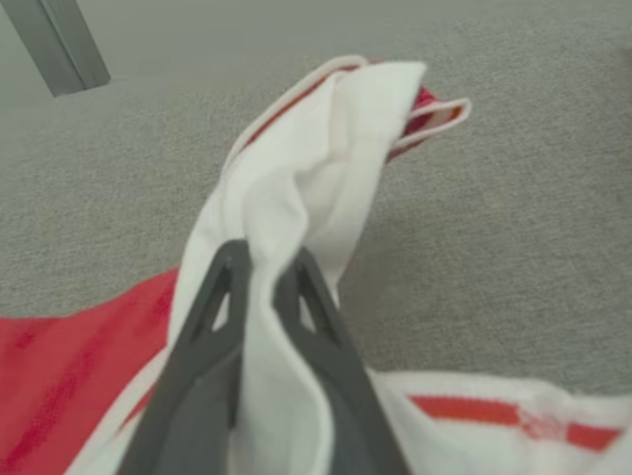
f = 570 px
- Taking 15in as the threshold, is pixel (16,252) beyond it from the camera? (Y/N)
- N
- How far apart are pixel (121,272) and pixel (108,178) in real space, point to point?
- That's roughly 3in.
- Find the depth of pixel (121,272).
- 8in or so.
- Check whether the distance from the camera to pixel (184,146) is below 20in. (Y/N)
- Y
- How far from the camera would you say pixel (108,178) is?
- 10in, roughly.
- What is the depth value of pixel (453,177)?
- It's 9in away.
